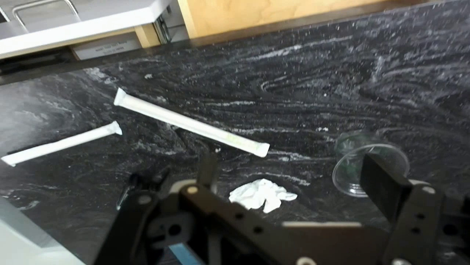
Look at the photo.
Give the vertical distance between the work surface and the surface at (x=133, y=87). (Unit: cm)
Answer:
approximately 0.0 cm
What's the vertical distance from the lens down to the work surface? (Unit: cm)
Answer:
approximately 32.7 cm
